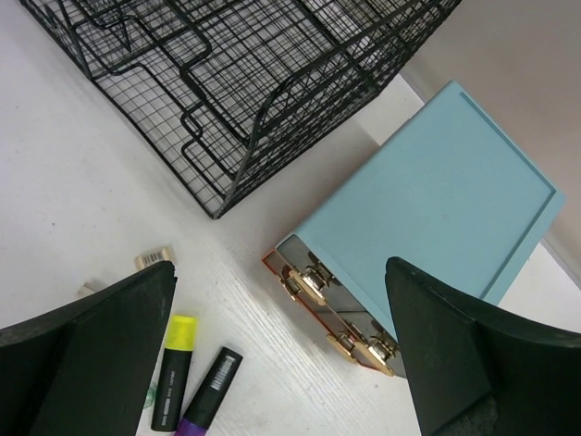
The estimated depth of the teal box at column 429, row 208 from the camera is 31.1 cm.
The estimated depth of the point at column 484, row 104 from the camera is 49.2 cm.
The estimated depth of the point at column 285, row 18 from the camera is 50.8 cm.
